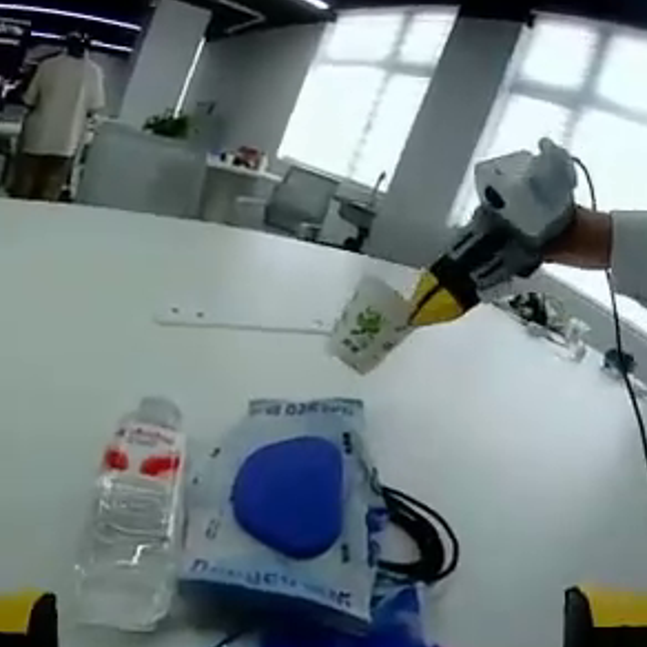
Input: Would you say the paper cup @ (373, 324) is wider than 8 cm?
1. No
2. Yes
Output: 1
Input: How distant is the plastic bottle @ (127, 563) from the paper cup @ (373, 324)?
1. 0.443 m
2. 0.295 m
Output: 2
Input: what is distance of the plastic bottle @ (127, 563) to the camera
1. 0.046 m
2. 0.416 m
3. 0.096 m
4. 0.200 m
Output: 4
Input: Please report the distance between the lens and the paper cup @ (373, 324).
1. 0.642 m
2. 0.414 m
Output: 2
